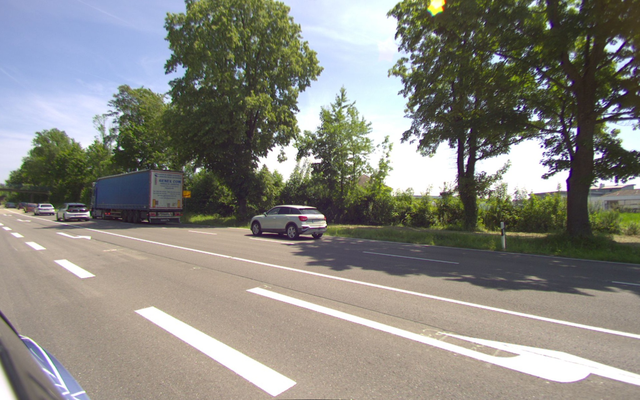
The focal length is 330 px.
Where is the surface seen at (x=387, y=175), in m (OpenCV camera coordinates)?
(5.57, -1.73, 25.63)

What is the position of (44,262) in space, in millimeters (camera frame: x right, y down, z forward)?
(-7067, 1605, 8698)

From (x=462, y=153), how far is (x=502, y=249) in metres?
10.8

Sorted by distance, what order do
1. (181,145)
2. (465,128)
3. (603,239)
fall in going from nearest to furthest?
(603,239) < (465,128) < (181,145)

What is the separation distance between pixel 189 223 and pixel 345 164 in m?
14.3

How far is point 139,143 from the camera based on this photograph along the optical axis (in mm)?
45829

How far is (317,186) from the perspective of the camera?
24.9 metres

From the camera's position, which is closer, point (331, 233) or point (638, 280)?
point (638, 280)

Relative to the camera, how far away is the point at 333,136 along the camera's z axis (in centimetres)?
2572

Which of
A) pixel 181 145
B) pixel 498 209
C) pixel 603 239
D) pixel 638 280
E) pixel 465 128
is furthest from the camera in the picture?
pixel 181 145

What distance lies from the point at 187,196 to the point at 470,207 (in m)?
20.2

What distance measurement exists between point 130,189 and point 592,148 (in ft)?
97.1

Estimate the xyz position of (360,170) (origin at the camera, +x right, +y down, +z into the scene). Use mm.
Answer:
(3627, -2216, 26474)

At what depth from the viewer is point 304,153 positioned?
2724cm

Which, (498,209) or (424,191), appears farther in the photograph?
(424,191)

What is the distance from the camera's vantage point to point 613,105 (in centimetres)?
1209

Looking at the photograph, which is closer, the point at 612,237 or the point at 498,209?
the point at 612,237

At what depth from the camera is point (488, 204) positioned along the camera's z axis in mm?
24684

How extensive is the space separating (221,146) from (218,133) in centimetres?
188

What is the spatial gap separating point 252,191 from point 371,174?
9.29 meters

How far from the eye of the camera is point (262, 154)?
1048 inches

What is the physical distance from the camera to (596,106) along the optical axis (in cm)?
1282

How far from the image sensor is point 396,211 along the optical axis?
26.5 meters
